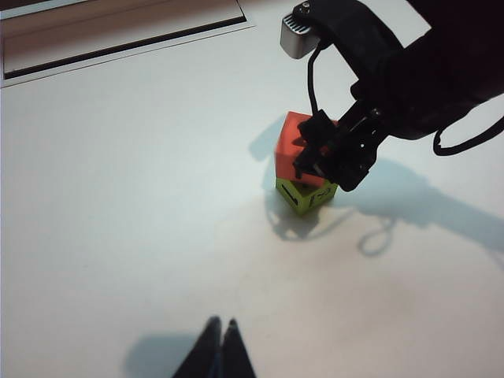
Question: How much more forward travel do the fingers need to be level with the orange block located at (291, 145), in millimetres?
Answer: The orange block located at (291, 145) is 257 mm ahead.

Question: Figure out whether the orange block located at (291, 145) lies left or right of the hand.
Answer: Pretty sure it's right.

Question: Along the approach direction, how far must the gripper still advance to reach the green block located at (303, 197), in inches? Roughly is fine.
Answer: It's 10 in.

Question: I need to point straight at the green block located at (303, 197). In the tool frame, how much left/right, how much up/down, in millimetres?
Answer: In the end effector's frame, pointing the fingers straight at the green block located at (303, 197) calls for a shift of 54 mm right and 109 mm down.

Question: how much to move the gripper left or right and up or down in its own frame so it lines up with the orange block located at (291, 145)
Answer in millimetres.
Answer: Aligning the claw with the orange block located at (291, 145) in the gripper's frame takes 39 mm right and 50 mm down.

